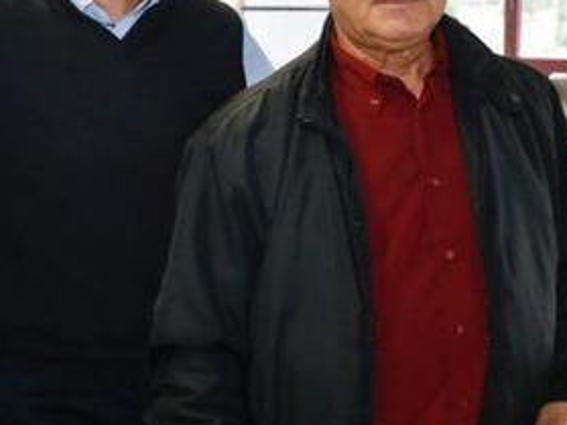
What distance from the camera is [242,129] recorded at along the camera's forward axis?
183cm

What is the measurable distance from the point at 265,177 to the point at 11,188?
481mm

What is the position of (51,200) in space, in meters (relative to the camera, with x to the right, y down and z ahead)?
(-0.33, -0.02, 2.11)

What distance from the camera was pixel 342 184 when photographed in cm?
180

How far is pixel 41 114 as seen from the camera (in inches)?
83.5

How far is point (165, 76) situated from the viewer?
7.15 ft

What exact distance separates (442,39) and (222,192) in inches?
14.6

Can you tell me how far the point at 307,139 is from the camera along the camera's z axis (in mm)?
1813

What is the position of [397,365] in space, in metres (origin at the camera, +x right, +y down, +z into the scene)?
(0.14, 0.18, 1.84)

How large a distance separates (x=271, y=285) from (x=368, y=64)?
323 mm

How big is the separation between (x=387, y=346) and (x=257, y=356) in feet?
0.52

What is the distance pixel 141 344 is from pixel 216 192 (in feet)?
1.30

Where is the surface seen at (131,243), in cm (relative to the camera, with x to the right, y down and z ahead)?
(-22, 4, 213)

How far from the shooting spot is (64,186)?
2.11 m

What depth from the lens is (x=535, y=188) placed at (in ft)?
6.23

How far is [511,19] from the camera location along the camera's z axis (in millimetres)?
8439

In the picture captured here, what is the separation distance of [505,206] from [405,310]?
0.18 meters

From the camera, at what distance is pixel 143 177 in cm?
213
